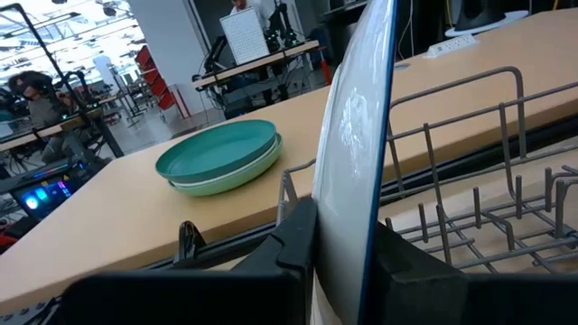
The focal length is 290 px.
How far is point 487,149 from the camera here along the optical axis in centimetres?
39.2

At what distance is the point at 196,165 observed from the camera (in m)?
0.631

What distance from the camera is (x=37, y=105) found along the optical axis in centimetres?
269.9

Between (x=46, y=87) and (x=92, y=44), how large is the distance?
1.873m

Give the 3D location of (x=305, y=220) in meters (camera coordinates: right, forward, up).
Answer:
(0.004, 0.086, -0.016)

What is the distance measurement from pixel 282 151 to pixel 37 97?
3.217 meters

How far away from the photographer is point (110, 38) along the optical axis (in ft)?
14.019

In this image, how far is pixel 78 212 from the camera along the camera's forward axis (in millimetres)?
710

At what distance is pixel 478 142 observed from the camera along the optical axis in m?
0.434

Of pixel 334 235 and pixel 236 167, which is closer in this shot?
pixel 334 235

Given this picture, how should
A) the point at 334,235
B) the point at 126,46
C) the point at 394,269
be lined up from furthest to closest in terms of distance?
the point at 126,46, the point at 334,235, the point at 394,269

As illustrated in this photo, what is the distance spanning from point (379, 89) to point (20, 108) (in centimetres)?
373.0

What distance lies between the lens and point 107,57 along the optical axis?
14.307 ft

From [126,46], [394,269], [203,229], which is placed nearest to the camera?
[394,269]

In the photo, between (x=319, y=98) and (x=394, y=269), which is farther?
(x=319, y=98)

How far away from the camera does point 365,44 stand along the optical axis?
0.084m

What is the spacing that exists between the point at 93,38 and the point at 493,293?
214.06 inches

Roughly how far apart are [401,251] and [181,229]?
37.2 cm

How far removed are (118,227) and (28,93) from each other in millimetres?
3125

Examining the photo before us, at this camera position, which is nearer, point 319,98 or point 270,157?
point 270,157

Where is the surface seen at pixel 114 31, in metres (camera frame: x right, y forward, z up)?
(-2.600, 4.245, 1.963)

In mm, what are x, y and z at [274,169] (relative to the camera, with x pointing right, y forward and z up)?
(-33, 561, -9)

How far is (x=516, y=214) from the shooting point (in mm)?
275
